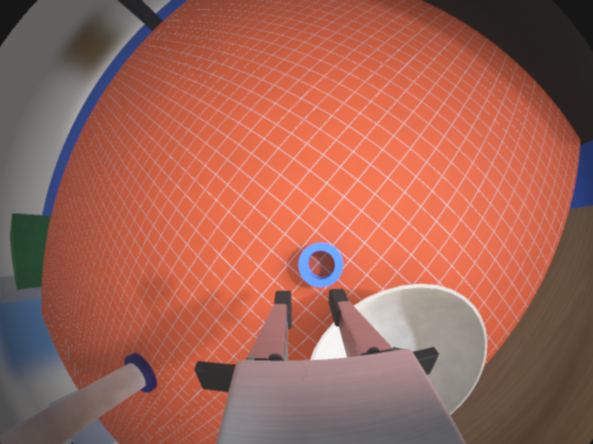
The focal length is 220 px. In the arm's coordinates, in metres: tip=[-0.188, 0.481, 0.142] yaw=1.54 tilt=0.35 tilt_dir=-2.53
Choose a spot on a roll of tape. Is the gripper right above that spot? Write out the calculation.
Roll of tape: at (310, 276)
Going straight down, the gripper lands at: (324, 271)
Error right in the picture ≈ -0.014 m
Error up in the picture ≈ -0.002 m
Picture right, in the arm's axes = (cos(yaw), sin(yaw)) = (cos(1.54), sin(1.54)) = (0.031, 1.000)
Picture up, in the arm's axes = (-sin(yaw), cos(yaw)) = (-1.000, 0.031)
Move = error right × picture right + error up × picture up = -0.014 × (0.031, 1.000) + (-0.002) × (-1.000, 0.031) = (0.002, -0.014) m
New position = tip + move = (-0.188, 0.481) + (0.002, -0.014) = (-0.186, 0.467) m
Distance to move = √(0.002² + (-0.014)²) = 0.014 m
Lined up (within 0.02 m)? 0.014 < 0.02, so yes
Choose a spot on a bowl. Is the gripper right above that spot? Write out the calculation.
Bowl: at (425, 329)
Going straight down, the gripper lands at: (324, 271)
Error right in the picture ≈ 0.128 m
Error up in the picture ≈ -0.075 m
Picture right, in the arm's axes = (cos(yaw), sin(yaw)) = (cos(1.54), sin(1.54)) = (0.031, 1.000)
Picture up, in the arm's axes = (-sin(yaw), cos(yaw)) = (-1.000, 0.031)
Move = error right × picture right + error up × picture up = 0.128 × (0.031, 1.000) + (-0.075) × (-1.000, 0.031) = (0.079, 0.126) m
New position = tip + move = (-0.188, 0.481) + (0.079, 0.126) = (-0.109, 0.607) m
Distance to move = √(0.079² + 0.126²) = 0.149 m
Lined up (within 0.02 m)? 0.149 ≥ 0.02, so no
